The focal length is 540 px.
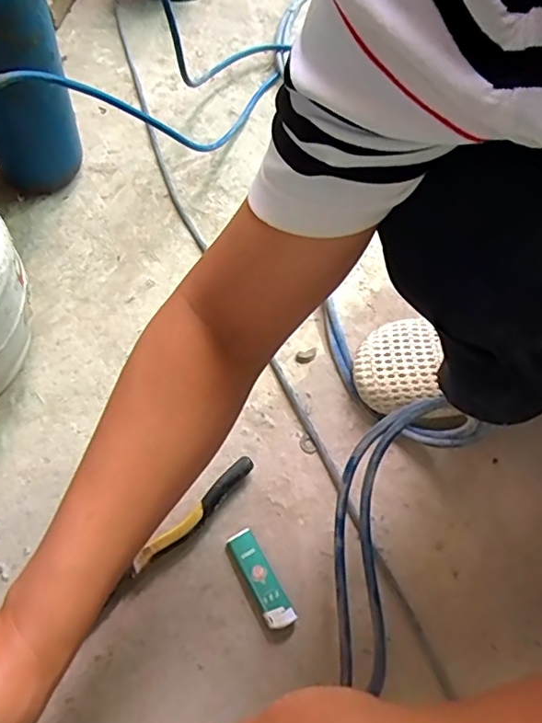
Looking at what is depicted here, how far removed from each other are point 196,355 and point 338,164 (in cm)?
14.7

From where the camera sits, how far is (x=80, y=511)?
1.037 feet

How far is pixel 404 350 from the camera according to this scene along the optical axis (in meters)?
0.559

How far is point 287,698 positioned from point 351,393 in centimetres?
31.4

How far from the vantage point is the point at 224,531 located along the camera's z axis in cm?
50.5

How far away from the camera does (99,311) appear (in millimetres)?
569

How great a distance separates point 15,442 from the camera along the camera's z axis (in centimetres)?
49.9

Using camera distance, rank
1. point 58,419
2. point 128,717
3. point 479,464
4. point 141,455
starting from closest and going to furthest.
point 141,455, point 128,717, point 58,419, point 479,464

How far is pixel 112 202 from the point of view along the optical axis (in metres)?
0.640

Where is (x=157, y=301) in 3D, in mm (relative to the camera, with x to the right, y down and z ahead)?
(-126, -67, 581)

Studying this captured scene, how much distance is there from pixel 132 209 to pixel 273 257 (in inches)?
16.79

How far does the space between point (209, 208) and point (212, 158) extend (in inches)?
3.28

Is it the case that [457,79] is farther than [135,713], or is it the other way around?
[135,713]

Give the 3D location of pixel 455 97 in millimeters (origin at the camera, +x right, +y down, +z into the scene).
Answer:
(60, -86, 173)

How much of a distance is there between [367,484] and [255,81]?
0.602 m

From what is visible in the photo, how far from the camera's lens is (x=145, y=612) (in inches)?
18.47

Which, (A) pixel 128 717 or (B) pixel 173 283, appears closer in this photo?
(A) pixel 128 717

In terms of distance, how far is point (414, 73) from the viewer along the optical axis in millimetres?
178

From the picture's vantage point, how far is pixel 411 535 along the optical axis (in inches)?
20.97

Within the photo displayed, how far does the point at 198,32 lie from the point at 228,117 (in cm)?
20.8

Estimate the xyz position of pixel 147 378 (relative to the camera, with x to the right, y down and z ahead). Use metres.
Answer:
(-0.076, 0.010, 0.324)

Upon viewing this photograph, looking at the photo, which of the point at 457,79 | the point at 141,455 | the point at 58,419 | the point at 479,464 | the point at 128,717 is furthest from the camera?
the point at 479,464

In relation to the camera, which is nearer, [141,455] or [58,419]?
[141,455]
